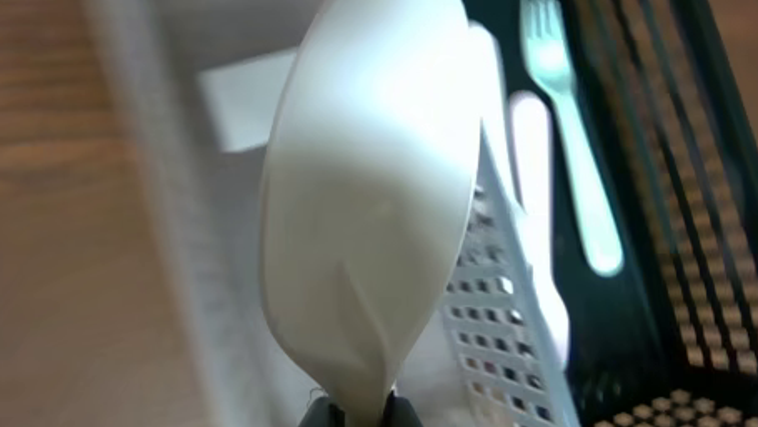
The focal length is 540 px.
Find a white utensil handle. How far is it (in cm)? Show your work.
Location: (600, 236)
Edges: (560, 96), (610, 276)
Size in pixels = sqrt((610 - 560)^2 + (276 - 96)^2) = 187 px
Physical size ≈ 10.4 cm
Depth = focal length * physical size / size in pixels = 540 * 10.4 / 187 = 30.0 cm
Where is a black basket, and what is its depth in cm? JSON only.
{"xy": [700, 376], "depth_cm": 28.5}
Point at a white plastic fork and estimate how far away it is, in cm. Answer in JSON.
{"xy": [547, 60], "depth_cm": 30.3}
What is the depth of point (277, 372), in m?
0.279
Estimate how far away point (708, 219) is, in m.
0.259
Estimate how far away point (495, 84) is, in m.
0.298
